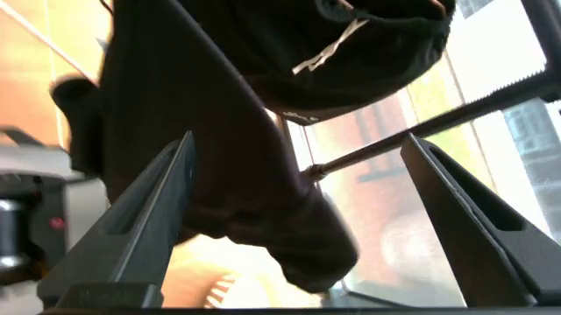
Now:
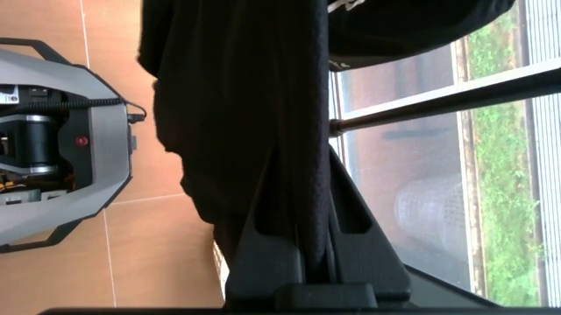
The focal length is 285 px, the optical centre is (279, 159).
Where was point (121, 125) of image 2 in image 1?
[99, 200]
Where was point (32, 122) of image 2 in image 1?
[2, 211]
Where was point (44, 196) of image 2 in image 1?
[8, 291]
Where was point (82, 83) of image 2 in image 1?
[57, 163]
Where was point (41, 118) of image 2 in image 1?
[12, 206]
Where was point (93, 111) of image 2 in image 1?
[69, 190]
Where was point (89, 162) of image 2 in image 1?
[64, 244]
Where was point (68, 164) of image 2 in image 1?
[39, 250]
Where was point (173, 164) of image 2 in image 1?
hidden
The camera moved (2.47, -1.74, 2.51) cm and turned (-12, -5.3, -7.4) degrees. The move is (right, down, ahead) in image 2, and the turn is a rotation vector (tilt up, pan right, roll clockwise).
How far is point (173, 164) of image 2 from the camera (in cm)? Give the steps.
Same point in image 1: hidden, so can't triangulate
Depth by eye ≈ 115.4 cm
